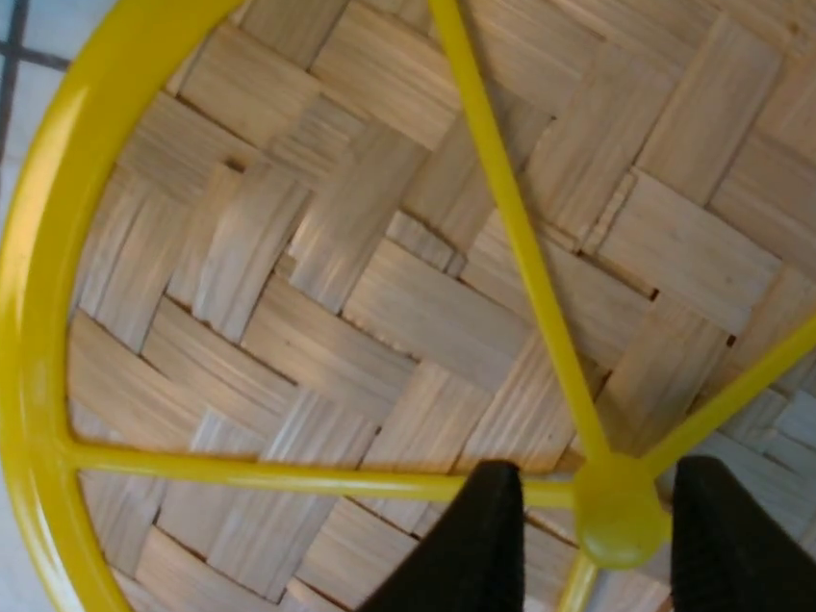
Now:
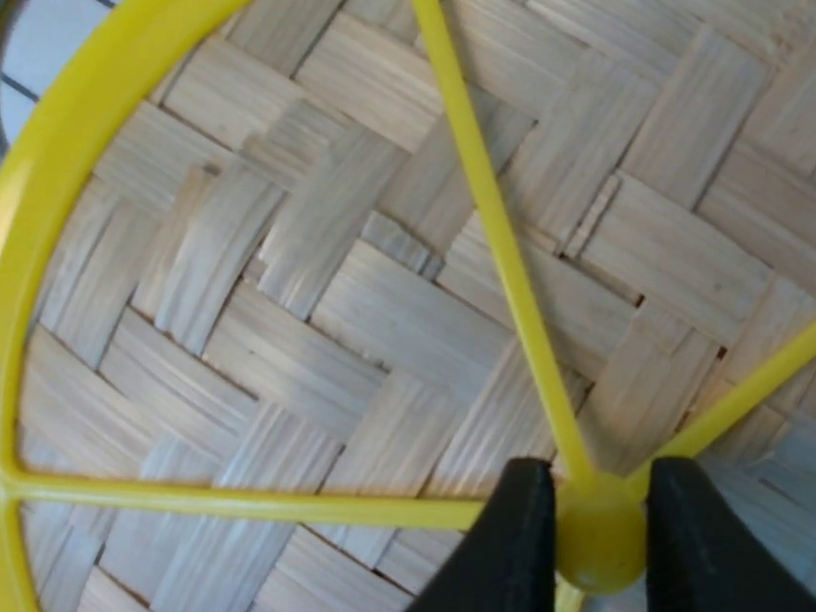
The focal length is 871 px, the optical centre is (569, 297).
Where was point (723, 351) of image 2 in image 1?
moved
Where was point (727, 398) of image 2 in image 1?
moved
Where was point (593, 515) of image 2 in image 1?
moved
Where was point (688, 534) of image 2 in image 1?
on the gripper
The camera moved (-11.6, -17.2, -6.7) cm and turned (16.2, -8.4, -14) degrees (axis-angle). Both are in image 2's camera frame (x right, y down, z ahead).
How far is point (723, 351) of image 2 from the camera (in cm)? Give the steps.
In image 1: it moved, so can't triangulate
Estimated depth ~ 14.6 cm
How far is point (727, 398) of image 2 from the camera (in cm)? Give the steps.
In image 1: it moved, so can't triangulate
Estimated depth ~ 14.3 cm
